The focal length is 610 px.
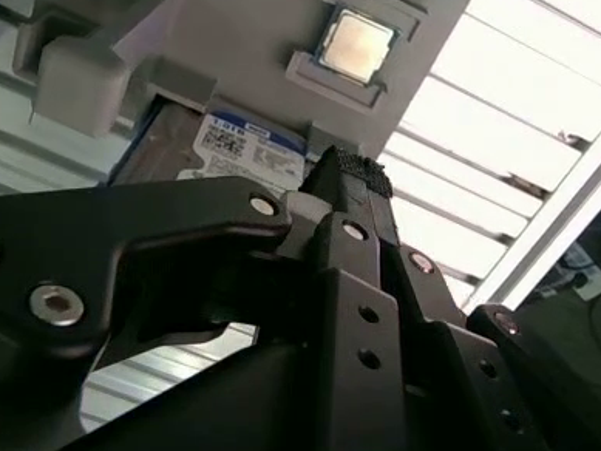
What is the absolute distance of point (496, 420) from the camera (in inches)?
3.35

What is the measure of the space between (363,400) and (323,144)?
0.943 ft

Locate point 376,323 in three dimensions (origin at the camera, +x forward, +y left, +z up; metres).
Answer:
(0.097, -0.012, -0.015)

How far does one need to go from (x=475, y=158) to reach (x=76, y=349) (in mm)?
348

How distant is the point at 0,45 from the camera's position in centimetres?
36.2

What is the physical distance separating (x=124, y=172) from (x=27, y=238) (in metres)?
0.186

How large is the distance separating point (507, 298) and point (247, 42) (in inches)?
10.16

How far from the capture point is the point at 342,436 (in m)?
0.070

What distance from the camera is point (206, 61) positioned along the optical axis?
35.2 centimetres

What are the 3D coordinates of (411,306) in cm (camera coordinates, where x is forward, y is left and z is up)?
(11.7, -2.1, -1.5)

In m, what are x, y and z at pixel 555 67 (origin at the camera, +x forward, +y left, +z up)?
(0.352, -0.149, 0.092)

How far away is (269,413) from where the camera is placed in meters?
0.080

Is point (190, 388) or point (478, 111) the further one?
point (478, 111)

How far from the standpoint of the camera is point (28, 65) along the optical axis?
32.5 cm

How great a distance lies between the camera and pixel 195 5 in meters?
0.337

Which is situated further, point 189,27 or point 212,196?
point 189,27

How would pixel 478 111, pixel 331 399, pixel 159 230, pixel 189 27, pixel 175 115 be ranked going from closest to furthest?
pixel 331 399 → pixel 159 230 → pixel 175 115 → pixel 189 27 → pixel 478 111

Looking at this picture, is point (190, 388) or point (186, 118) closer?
point (190, 388)

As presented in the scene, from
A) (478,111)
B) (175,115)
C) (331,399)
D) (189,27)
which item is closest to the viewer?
(331,399)

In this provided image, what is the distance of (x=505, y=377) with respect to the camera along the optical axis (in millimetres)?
98

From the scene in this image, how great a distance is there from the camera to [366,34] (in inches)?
12.90

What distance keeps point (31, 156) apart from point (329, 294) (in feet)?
1.174
